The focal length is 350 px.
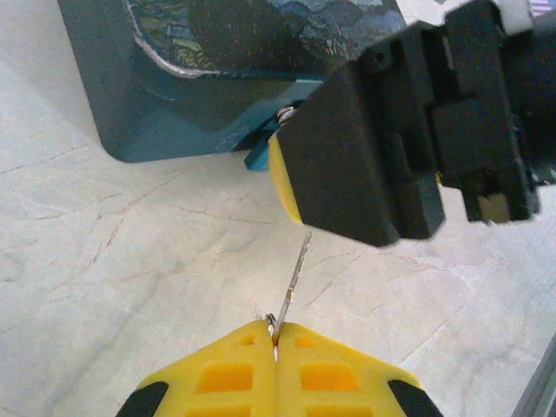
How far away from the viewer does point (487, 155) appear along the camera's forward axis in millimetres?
93

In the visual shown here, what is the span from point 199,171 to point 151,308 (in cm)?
7.3

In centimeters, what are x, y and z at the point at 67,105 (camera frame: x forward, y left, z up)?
(15.7, 9.6, 4.7)

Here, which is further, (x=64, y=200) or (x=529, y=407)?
(x=529, y=407)

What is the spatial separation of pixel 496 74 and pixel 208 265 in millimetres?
137

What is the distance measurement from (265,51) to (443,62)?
0.061 m

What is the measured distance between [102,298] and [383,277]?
0.178m

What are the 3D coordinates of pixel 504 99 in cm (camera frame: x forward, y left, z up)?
(8.7, -5.6, 2.7)

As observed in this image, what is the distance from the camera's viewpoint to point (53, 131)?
150 mm

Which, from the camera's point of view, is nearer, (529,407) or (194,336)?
(194,336)

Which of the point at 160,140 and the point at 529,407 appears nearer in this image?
the point at 160,140

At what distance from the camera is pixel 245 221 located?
0.193 metres

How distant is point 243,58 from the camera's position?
4.80 inches

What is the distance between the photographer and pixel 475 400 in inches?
10.15

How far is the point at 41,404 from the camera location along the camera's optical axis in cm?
12.0

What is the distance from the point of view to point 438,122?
99 mm

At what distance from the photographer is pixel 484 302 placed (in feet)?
1.016

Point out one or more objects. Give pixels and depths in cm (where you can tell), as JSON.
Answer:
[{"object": "padlock", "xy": [258, 156], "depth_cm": 19.3}, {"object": "thin silvery key", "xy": [294, 277]}, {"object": "dark-blue painted box", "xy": [190, 85], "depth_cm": 11.4}]
